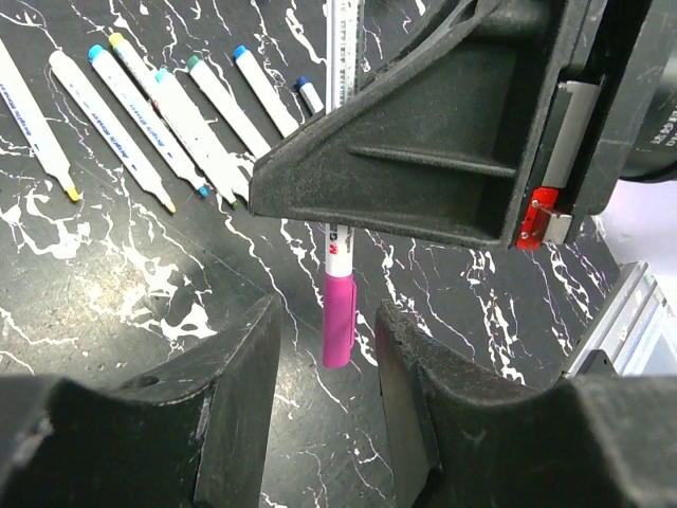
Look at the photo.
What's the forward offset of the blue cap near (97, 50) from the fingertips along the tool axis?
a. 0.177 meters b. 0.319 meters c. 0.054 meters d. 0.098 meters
a
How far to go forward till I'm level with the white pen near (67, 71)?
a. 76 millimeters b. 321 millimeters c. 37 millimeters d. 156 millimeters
d
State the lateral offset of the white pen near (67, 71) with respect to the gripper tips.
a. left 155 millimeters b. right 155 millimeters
a
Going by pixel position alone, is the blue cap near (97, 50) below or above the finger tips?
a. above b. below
a
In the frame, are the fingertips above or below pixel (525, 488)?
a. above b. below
a
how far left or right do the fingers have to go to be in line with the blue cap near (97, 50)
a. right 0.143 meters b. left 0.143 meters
b
